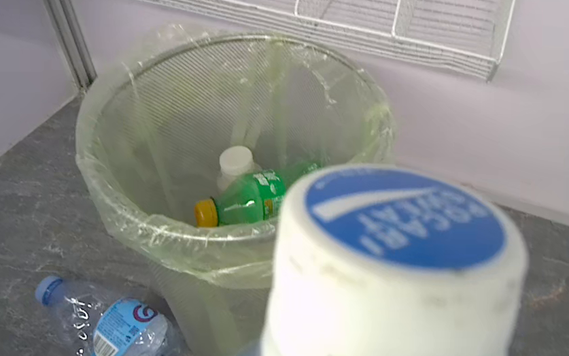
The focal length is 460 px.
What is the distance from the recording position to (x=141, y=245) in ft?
1.093

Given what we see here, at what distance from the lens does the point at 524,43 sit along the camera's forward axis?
55.1 cm

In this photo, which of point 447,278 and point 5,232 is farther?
point 5,232

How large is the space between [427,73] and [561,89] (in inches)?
6.99

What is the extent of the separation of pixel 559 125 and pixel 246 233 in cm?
50.4

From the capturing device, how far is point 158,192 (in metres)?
0.519

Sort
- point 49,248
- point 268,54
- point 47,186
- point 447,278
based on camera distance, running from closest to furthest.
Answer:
1. point 447,278
2. point 268,54
3. point 49,248
4. point 47,186

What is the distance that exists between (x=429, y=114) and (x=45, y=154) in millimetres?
637

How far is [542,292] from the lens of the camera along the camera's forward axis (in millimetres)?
590

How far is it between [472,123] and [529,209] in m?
0.159

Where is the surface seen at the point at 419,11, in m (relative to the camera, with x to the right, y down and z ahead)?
(0.184, -0.209, 0.583)

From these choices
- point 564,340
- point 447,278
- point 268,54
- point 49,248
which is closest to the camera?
point 447,278

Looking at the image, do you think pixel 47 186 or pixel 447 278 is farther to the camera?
pixel 47 186

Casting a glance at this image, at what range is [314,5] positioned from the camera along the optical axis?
0.646 m

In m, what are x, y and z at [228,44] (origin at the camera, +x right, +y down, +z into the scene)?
(-0.058, -0.138, 0.501)

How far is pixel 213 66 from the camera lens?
20.00 inches

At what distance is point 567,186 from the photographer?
2.142 ft

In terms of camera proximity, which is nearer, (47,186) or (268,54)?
(268,54)

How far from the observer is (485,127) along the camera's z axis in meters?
0.653

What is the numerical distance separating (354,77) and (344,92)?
0.95 inches

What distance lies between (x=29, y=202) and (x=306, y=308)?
2.573 ft

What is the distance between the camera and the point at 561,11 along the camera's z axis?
0.506 meters

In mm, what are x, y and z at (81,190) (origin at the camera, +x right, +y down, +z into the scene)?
(-312, 15, 758)
